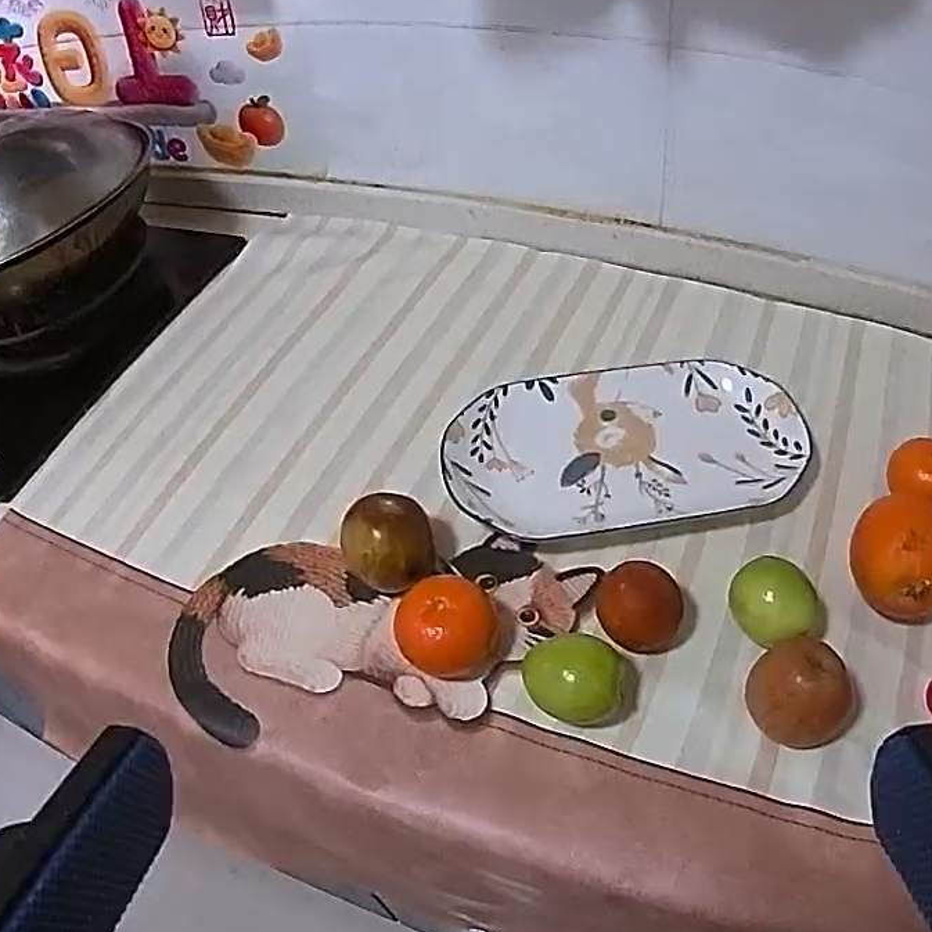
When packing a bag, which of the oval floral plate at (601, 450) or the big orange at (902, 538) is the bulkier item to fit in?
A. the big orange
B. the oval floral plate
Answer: B
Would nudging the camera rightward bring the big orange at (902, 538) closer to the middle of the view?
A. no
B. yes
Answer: B
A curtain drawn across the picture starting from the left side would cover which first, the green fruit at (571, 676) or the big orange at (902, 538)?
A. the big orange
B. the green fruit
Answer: B
